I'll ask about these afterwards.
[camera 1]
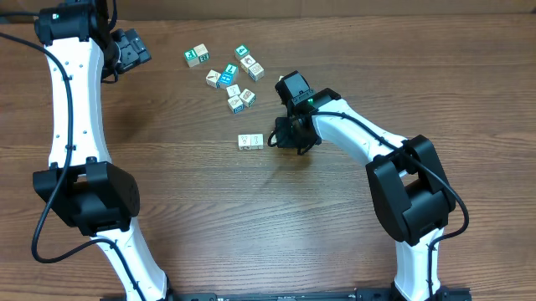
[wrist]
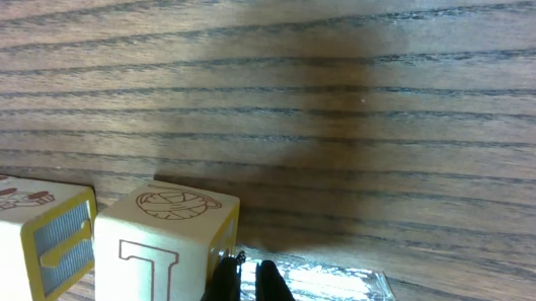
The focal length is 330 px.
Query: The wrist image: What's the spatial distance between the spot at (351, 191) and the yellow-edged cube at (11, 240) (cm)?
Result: Around 9.6 centimeters.
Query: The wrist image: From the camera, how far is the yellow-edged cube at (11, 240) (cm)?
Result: Around 8.6 centimeters.
